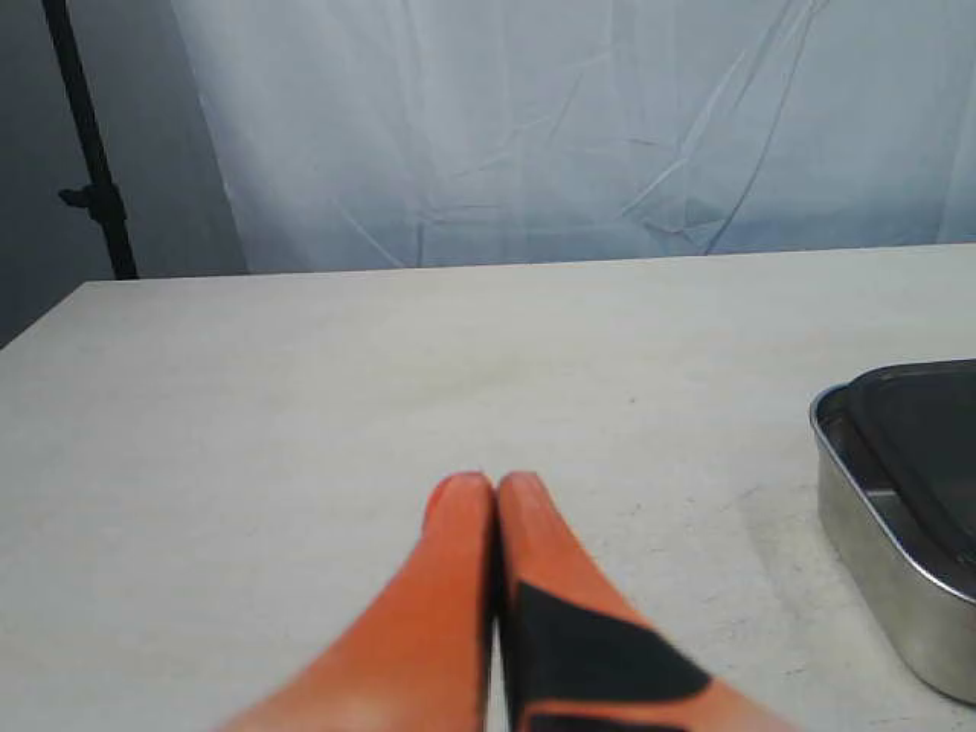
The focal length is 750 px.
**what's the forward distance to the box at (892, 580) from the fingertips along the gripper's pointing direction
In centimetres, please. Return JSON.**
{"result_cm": 14.3}

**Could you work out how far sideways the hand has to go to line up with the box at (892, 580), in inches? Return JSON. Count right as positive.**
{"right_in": 6.2}

